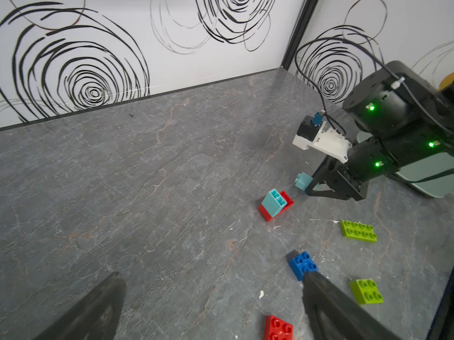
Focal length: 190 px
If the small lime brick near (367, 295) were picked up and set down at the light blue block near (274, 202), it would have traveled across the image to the left.
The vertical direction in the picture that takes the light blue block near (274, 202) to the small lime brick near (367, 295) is down.
